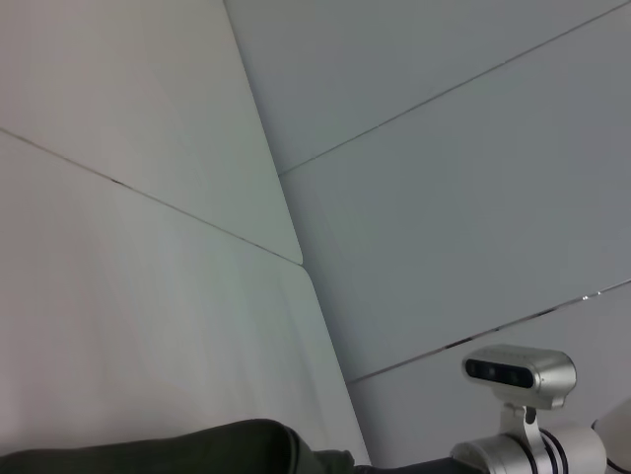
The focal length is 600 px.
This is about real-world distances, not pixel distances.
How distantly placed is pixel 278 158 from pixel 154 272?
55.9 cm

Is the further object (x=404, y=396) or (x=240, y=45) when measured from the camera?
(x=240, y=45)

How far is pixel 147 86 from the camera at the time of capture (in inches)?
27.97

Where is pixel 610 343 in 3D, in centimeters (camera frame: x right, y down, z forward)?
(41.2, 13.9, 82.7)

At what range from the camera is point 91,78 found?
59.9 centimetres

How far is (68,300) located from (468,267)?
63.4 centimetres

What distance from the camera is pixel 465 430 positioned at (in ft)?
2.873

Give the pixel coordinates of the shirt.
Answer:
[196,448]

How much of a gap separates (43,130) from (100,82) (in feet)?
0.444

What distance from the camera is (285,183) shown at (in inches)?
41.93

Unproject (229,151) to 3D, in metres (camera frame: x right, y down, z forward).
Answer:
(-0.115, -0.131, 0.876)

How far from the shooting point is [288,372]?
2.450ft

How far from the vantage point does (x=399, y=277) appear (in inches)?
37.56

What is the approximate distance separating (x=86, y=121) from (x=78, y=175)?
71 mm

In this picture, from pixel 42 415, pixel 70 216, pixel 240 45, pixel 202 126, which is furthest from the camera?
pixel 240 45

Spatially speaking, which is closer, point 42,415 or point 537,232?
point 42,415

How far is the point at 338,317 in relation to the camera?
0.979m

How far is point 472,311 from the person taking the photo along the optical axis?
0.902 meters
